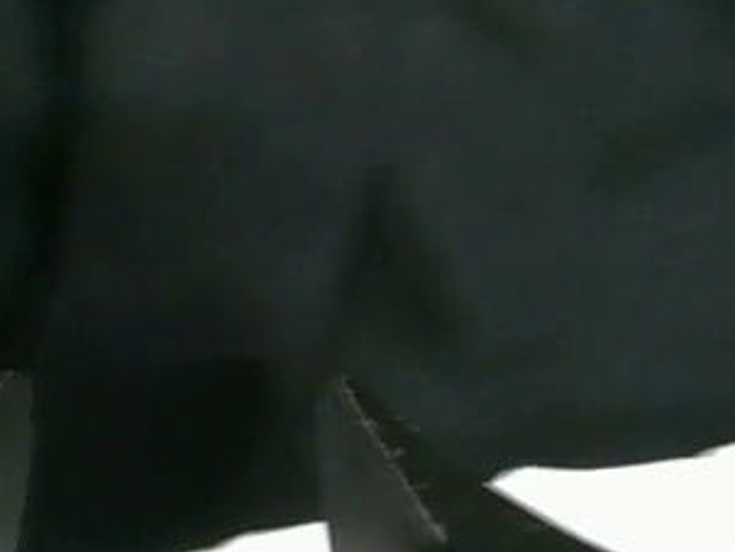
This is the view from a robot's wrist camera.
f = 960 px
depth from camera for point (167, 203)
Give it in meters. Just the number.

0.179

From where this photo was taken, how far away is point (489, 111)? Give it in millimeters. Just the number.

203

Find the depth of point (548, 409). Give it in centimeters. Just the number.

22.3

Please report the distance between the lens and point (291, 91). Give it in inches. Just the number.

7.2

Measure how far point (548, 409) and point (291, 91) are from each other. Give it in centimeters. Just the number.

9.3

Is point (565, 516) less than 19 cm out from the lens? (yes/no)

No.

